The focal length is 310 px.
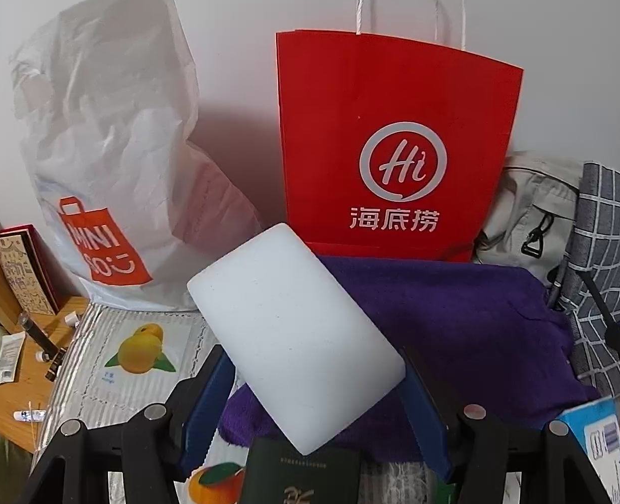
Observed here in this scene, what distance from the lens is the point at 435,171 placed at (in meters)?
0.277

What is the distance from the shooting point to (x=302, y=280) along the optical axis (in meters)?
0.113

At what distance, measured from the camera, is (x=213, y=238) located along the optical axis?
0.903ft

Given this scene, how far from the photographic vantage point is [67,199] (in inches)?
7.63

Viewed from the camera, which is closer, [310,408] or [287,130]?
[310,408]

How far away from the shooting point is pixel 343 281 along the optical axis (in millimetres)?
349

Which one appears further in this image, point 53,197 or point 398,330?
point 398,330

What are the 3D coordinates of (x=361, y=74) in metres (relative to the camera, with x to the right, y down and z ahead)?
(0.042, -0.148, 0.222)

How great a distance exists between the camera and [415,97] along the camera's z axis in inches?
9.11

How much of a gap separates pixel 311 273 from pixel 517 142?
43.6 cm

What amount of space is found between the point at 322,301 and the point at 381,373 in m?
0.033

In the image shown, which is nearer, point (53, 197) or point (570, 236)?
point (53, 197)

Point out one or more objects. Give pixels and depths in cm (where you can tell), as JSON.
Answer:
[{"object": "red paper bag", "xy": [393, 150], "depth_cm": 26.6}, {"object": "wooden side table", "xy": [27, 385]}, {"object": "blue-and-white box", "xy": [605, 455]}, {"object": "white plastic bag", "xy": [112, 150], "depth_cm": 17.9}, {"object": "purple towel", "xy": [460, 326], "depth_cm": 31.8}, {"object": "white foam block", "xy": [293, 344], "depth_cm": 10.1}]

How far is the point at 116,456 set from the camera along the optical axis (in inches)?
2.12

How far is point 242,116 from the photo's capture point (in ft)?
1.177

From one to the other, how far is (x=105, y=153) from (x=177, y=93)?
2.65 inches

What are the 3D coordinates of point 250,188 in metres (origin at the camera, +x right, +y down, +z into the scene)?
(-0.084, -0.090, 0.424)

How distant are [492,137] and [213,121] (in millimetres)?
326
